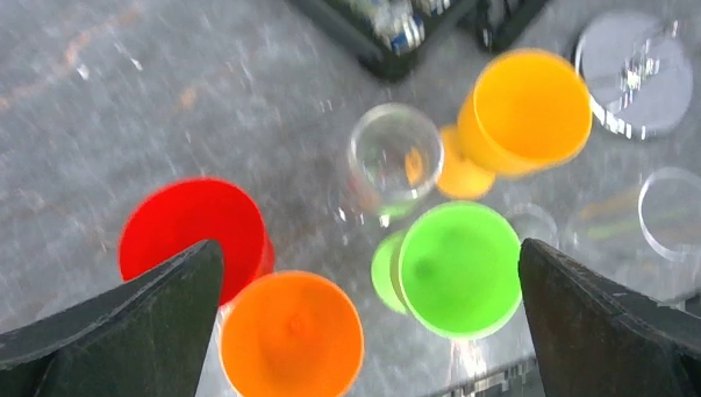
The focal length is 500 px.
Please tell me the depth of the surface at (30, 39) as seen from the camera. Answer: roughly 47.6 centimetres
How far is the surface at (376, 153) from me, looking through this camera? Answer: roughly 32.6 centimetres
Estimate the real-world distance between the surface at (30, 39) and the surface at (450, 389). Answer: roughly 50.5 centimetres
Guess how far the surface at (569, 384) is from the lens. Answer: roughly 10.9 centimetres
